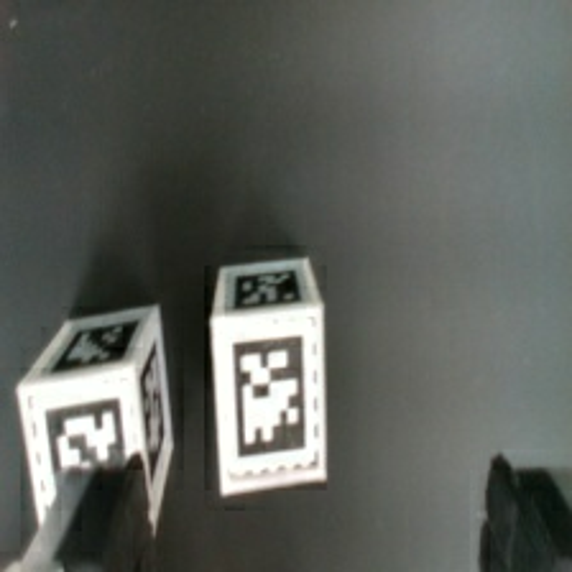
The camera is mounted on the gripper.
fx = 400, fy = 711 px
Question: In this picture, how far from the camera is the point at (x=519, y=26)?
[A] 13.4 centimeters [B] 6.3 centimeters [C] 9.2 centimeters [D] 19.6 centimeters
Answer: A

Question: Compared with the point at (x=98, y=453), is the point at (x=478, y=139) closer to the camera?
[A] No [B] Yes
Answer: A

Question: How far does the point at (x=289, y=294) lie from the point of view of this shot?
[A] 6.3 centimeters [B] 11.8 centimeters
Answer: B

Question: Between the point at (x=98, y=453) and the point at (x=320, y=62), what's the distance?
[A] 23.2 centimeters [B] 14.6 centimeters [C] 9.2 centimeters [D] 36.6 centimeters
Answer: C

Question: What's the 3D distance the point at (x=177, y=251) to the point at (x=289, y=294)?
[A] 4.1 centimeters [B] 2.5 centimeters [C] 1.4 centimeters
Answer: A

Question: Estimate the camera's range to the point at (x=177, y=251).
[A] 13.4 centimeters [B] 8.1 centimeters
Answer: A

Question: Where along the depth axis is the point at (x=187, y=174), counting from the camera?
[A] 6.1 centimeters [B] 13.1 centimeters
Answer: B

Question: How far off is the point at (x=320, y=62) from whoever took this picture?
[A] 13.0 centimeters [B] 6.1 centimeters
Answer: A

